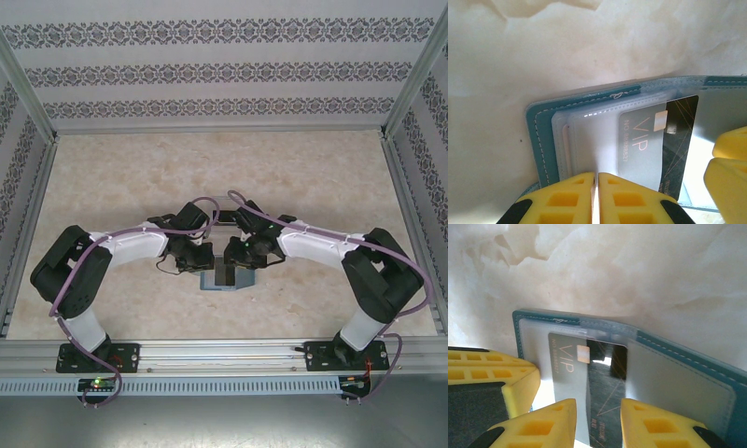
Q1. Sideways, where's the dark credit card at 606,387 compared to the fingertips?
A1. right by 0.2 inches

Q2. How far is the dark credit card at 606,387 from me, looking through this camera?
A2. 4.3 inches

